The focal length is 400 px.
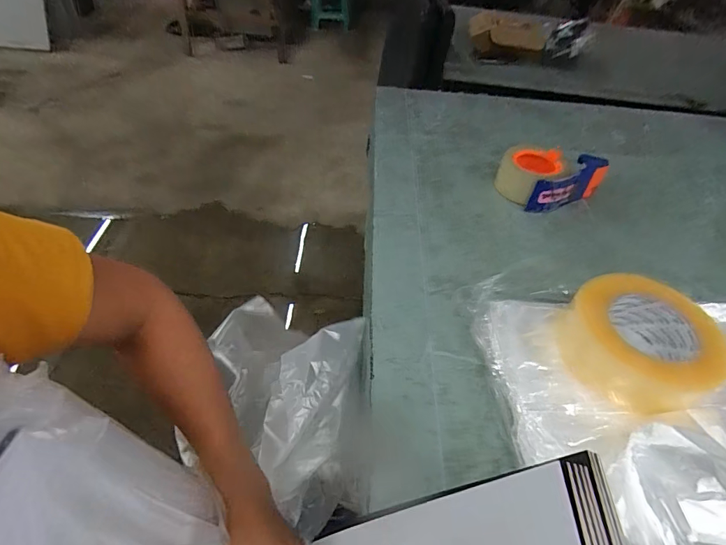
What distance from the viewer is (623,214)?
623 millimetres

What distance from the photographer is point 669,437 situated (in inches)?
12.46

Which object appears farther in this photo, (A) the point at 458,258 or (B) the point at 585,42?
(B) the point at 585,42

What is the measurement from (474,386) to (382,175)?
0.373 metres

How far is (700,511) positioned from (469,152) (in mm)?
621

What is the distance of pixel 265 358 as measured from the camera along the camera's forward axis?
480mm

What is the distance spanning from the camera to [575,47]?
4.963 feet

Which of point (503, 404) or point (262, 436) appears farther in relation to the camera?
point (262, 436)

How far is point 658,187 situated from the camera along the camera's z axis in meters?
0.690

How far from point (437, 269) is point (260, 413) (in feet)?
0.903

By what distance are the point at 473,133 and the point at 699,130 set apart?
1.661ft

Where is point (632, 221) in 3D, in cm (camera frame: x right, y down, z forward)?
(41.7, -7.9, 61.2)

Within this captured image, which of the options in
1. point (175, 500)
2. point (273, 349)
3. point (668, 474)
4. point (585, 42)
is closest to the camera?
point (175, 500)

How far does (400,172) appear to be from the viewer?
0.668 m

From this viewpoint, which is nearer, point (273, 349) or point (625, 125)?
point (273, 349)

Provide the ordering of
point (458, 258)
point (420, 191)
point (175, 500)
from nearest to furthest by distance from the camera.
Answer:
point (175, 500)
point (458, 258)
point (420, 191)

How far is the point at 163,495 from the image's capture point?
0.822ft

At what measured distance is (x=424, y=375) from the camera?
1.322 ft

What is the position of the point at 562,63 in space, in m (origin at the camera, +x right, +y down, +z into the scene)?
(0.762, -0.796, 1.512)

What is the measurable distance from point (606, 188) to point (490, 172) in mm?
201

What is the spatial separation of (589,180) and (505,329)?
1.276ft

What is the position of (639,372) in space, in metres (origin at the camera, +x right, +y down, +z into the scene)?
(0.263, 0.095, 0.376)

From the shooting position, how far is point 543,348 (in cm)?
40.5
